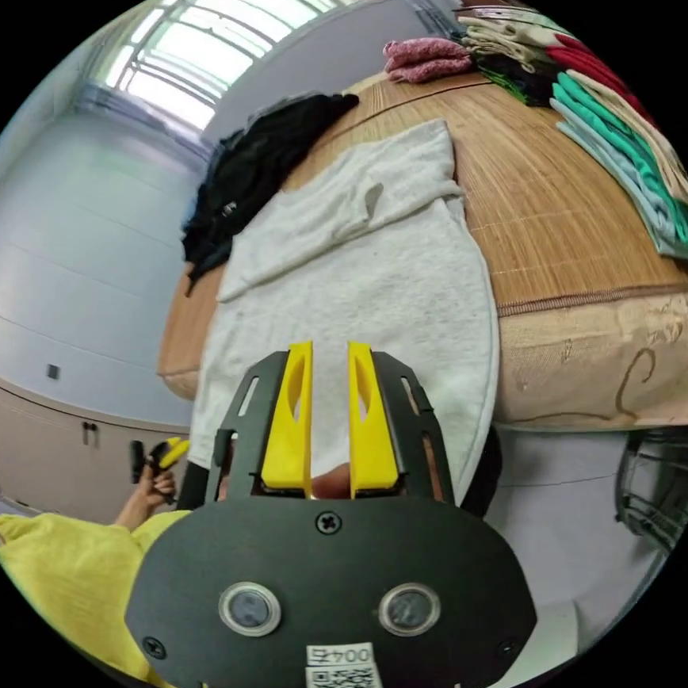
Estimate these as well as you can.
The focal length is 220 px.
I need to know which of point 323,421 and point 238,376 is farther from the camera.
Point 238,376, I'd say.
How far from the camera would you say point 277,341 is in m?
The depth is 0.372 m.
How far would I have to move to get from point 506,201 to point 277,341 in a straight line in m?
They're about 0.408 m apart.
